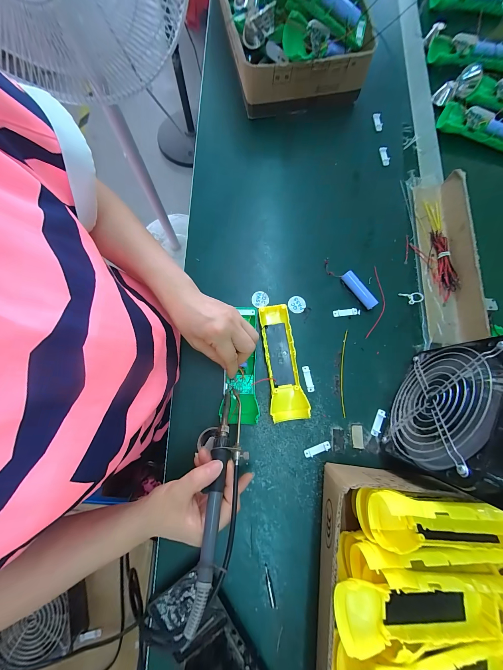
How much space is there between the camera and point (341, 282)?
0.393 meters

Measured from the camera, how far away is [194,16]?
58.70 inches

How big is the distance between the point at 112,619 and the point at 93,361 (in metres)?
0.576

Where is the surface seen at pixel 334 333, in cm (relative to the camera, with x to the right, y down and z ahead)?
(12.7, -0.3, 37.7)

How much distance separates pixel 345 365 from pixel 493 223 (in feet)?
2.703

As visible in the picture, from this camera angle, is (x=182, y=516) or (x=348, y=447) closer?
(x=182, y=516)

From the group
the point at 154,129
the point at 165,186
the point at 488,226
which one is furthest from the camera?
the point at 165,186

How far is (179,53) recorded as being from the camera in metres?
1.145

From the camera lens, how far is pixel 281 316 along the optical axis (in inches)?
14.57

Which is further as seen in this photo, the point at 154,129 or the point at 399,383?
the point at 154,129

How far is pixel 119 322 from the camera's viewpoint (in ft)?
0.697

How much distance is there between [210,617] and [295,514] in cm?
14.8

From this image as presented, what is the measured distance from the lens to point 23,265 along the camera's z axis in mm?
158

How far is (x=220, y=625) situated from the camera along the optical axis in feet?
0.939

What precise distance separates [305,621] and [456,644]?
156 mm

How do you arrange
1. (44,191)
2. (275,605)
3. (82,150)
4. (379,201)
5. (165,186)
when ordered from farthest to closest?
(165,186) > (379,201) > (275,605) > (82,150) > (44,191)

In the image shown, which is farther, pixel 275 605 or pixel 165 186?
pixel 165 186

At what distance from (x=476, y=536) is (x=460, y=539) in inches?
0.69

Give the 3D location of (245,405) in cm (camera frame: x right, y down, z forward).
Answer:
(-0.8, 10.0, 34.8)

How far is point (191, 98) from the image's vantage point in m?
1.377

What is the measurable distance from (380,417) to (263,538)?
0.224 meters

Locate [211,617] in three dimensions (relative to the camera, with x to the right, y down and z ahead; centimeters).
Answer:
(-4.8, 33.5, 29.2)

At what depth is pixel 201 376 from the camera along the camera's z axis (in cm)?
37.0
